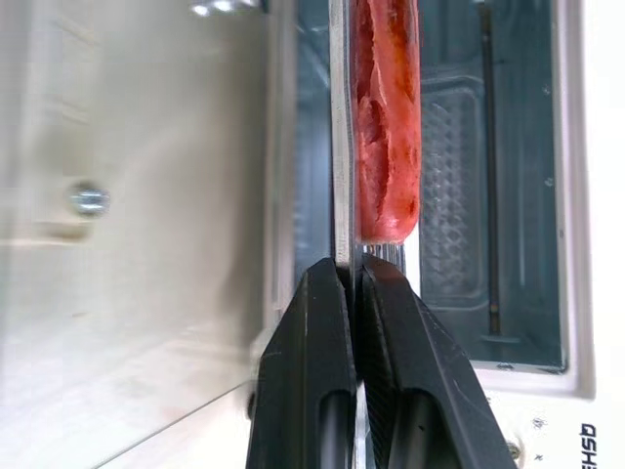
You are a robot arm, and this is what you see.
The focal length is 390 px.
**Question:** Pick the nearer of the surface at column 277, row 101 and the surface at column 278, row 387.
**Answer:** the surface at column 278, row 387

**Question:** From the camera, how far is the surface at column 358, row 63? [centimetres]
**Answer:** ~9.1 cm

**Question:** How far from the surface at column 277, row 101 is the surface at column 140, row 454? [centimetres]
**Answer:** ~20.0 cm

